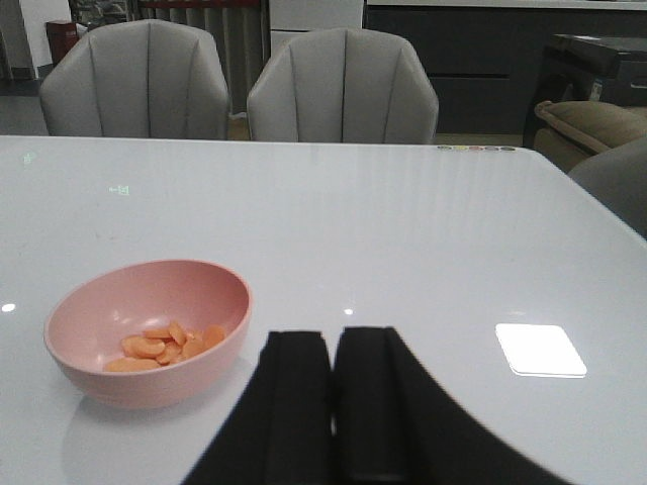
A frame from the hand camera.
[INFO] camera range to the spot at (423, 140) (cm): 121.4
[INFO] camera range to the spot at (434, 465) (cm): 7.0
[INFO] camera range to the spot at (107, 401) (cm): 30.6
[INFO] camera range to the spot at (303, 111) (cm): 130.0
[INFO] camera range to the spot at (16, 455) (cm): 30.4
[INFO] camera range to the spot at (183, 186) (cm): 70.8
